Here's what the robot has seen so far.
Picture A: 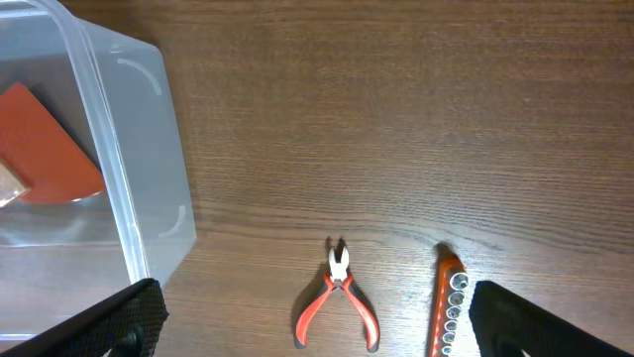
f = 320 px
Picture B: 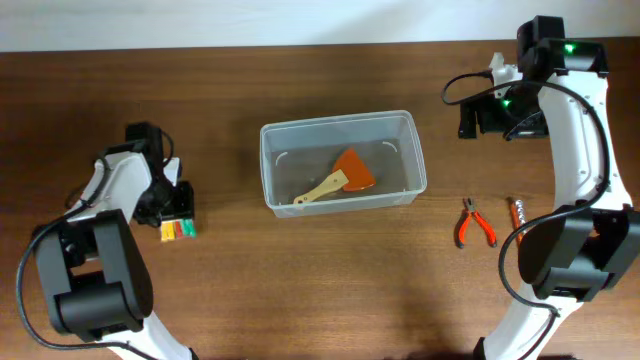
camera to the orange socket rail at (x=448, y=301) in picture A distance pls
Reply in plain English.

The camera sees the orange socket rail at (x=448, y=301) in picture A at a depth of 10.2 in.

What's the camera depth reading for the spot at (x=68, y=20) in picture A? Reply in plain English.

The spot at (x=68, y=20) in picture A lies at roughly 5.6 in from the camera.

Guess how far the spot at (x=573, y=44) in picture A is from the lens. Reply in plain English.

The spot at (x=573, y=44) in picture A has a depth from the camera of 8.5 in.

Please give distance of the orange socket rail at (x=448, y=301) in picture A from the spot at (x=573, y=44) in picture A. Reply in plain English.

A straight line from the orange socket rail at (x=448, y=301) in picture A to the spot at (x=573, y=44) in picture A would be 8.2 in long.

